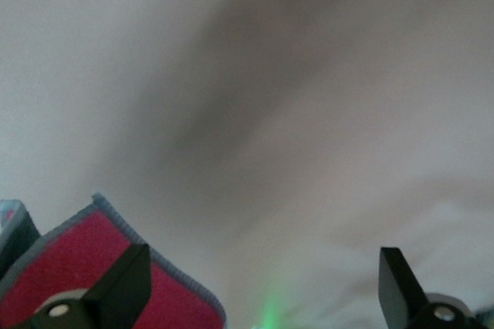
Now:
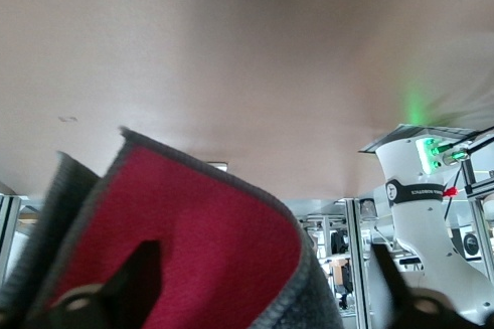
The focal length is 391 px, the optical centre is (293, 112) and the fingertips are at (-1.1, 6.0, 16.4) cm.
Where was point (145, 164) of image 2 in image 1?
[96, 229]
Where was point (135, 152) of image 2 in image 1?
[94, 215]
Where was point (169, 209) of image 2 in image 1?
[99, 276]
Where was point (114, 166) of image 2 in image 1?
[69, 221]
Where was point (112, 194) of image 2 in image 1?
[58, 244]
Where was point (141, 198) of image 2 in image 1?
[79, 258]
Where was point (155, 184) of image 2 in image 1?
[97, 250]
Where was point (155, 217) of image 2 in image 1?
[85, 280]
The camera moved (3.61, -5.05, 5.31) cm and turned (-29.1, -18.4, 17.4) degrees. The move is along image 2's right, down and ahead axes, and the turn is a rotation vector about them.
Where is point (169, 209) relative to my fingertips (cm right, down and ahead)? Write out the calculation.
Same point in image 1: (99, 276)
Lens distortion: small
Corrected for the turn = (99, 276) rotated by (29.1, 18.4, -17.4) degrees = (268, 90)
Parallax in y = 90 - 209 = -119 px
Pixels from centre = 90 - 112 = -22 px
Depth = (focal length * move down - pixels from centre * move ahead) / parallax = (391 * (-5.05) - (-22) * 5.31) / (-119) = (-1974.55 - (-116.82)) / (-119) = -1857.73 / (-119) = 15.6 cm
Right of the camera = (x - centre x) * depth / focal length = (169 - 293) * 15.6 / 391 = -4.9 cm
Down from the camera = (y - centre y) * depth / focal length = (209 - 112) * 15.6 / 391 = 3.9 cm
From the fingertips = (right, down, depth) - fingertips = (-4.9, 3.9, 15.6) - (-1.1, 6.0, 16.4) = (-3.8, -2.1, -0.8) cm
Between the fingers? no
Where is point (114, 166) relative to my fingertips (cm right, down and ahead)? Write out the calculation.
Same point in image 1: (69, 221)
Lens distortion: small
Corrected for the turn = (69, 221) rotated by (29.1, 18.4, -17.4) degrees = (227, 55)
Parallax in x = 227 - 114 = 113 px
Pixels from centre = 227 - 293 = -66 px
Depth = (focal length * move right - pixels from centre * move ahead) / parallax = (391 * 3.61 - (-66) * 5.31) / 113 = (1411.51 - (-350.46)) / 113 = 1761.97 / 113 = 15.6 cm
Right of the camera = (x - centre x) * depth / focal length = (114 - 293) * 15.6 / 391 = -7.1 cm
Down from the camera = (y - centre y) * depth / focal length = (166 - 112) * 15.6 / 391 = 2.2 cm
From the fingertips = (right, down, depth) - fingertips = (-7.1, 2.2, 15.6) - (-1.1, 6.0, 16.4) = (-6.0, -3.8, -0.8) cm
Between the fingers? no
